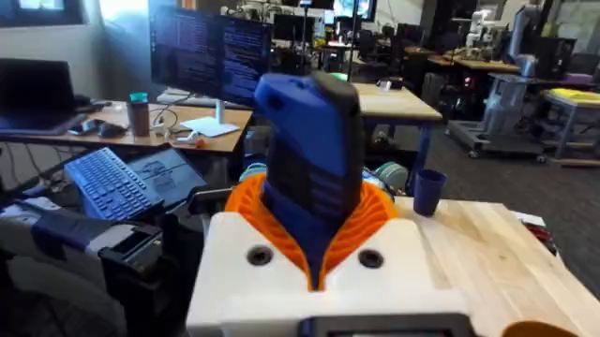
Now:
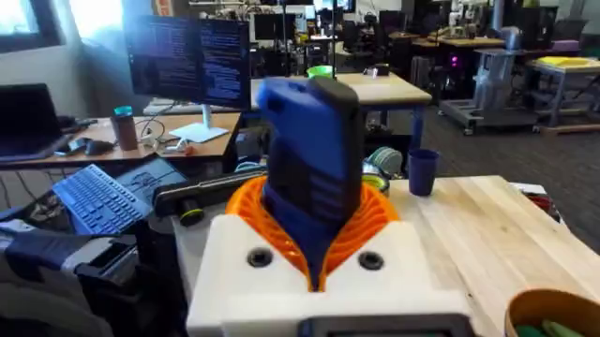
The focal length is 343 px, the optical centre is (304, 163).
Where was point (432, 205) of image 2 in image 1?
[434, 226]
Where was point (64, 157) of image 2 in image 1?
[77, 137]
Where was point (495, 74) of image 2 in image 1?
[506, 100]
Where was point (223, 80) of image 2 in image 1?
[241, 79]
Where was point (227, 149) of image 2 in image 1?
[237, 146]
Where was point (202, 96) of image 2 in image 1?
[219, 92]
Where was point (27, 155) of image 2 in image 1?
[41, 131]
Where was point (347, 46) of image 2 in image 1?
[362, 55]
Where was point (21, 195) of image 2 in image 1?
[26, 167]
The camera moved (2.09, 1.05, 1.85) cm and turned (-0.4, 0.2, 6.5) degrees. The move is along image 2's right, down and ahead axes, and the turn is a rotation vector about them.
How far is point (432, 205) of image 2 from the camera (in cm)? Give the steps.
In image 1: (434, 226)
Lens distortion: small
Without the rotation = (434, 226) rotated by (0.4, -0.2, -6.5) degrees = (439, 208)
Parallax in x = 439 − 432 = 7 px, too small to triangulate
Estimated depth ≈ 78.2 cm
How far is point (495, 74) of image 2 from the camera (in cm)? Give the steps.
In image 1: (506, 100)
Lens distortion: small
Without the rotation = (506, 100) rotated by (0.4, -0.2, -6.5) degrees = (496, 75)
Parallax in x = 496 − 495 = 1 px, too small to triangulate
Estimated depth ≈ 326.2 cm
